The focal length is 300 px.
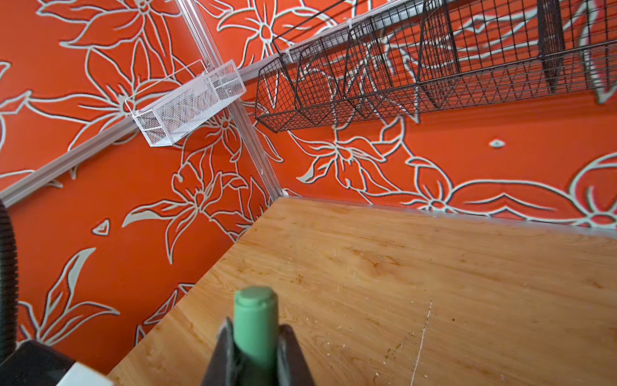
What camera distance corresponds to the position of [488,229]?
60.4 centimetres

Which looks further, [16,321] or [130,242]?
[130,242]

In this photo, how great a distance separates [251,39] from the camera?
71.5 cm

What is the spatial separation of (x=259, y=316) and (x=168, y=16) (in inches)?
35.06

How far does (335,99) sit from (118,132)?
1.692ft

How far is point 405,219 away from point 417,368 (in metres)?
0.308

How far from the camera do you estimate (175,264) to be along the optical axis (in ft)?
2.577

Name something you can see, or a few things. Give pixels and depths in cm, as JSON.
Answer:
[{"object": "green pen cap", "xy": [255, 318], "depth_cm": 7.8}]

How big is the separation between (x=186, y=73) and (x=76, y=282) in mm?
566

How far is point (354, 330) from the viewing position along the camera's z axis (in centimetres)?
53.1

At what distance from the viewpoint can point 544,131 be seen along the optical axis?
20.42 inches

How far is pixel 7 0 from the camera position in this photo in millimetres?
478

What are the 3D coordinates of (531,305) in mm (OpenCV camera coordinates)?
(295, 140, 478)

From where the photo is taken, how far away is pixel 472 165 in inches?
24.12

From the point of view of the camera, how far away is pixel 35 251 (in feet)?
1.792

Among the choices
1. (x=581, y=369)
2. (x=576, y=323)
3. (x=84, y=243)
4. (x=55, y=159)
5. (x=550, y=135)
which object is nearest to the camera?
(x=581, y=369)

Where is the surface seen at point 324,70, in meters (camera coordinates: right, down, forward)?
(0.029, -0.252, 0.652)

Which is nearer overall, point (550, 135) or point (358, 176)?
point (550, 135)
